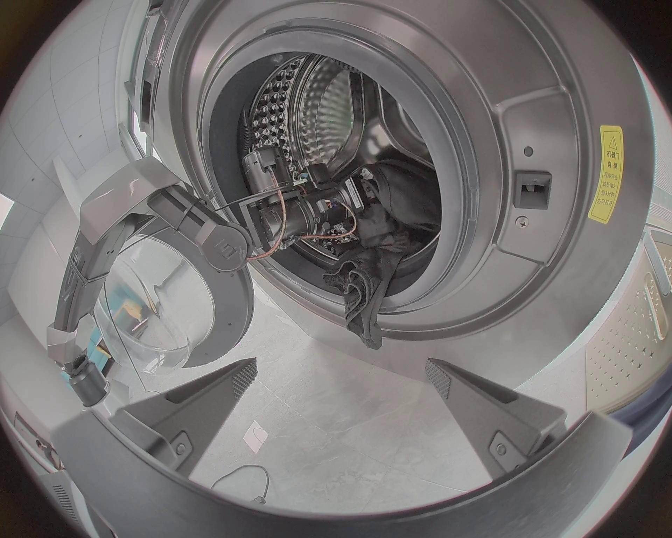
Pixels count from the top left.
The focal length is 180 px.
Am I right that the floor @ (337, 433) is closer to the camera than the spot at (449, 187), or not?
No.

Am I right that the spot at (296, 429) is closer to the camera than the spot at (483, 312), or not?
No.

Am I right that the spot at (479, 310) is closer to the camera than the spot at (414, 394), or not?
Yes.

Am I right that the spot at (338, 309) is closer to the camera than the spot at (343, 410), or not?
Yes.

